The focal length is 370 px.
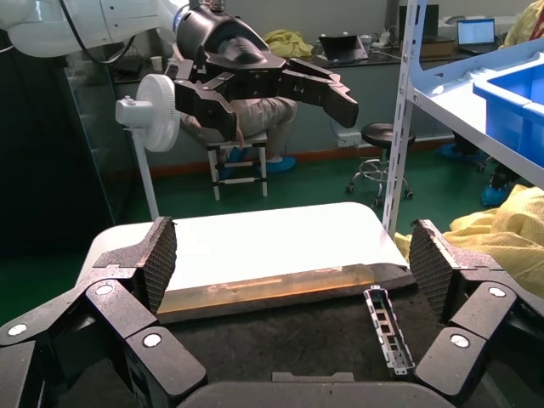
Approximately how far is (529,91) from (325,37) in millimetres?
2343

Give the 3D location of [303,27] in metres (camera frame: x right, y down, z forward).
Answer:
(0.237, -1.347, 2.835)

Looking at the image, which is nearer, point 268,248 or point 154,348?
point 154,348

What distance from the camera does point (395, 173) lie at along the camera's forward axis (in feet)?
2.321

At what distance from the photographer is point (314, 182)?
8.564ft

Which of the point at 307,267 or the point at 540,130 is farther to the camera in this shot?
the point at 307,267

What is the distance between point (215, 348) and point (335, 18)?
2.899 metres

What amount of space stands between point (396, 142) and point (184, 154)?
7.378ft

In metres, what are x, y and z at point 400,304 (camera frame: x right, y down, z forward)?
(0.192, 0.150, 0.547)

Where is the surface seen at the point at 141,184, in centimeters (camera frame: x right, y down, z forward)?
(-92.0, -14.0, 261.9)

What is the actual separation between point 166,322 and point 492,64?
2.197 ft

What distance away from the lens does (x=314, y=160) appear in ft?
9.491

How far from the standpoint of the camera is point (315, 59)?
265.4 cm

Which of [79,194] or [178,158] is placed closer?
[79,194]

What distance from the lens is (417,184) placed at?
2560 mm

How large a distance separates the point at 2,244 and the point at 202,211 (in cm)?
105.7

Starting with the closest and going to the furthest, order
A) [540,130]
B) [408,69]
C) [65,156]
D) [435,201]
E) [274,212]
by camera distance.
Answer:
[540,130], [408,69], [274,212], [65,156], [435,201]

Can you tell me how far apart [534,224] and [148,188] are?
160.0cm

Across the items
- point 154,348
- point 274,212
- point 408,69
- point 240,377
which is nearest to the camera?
point 154,348

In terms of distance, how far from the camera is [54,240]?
1919mm

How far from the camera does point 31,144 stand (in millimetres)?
1635

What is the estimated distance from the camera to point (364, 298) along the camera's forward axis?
558 millimetres

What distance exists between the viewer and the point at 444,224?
2.171 meters
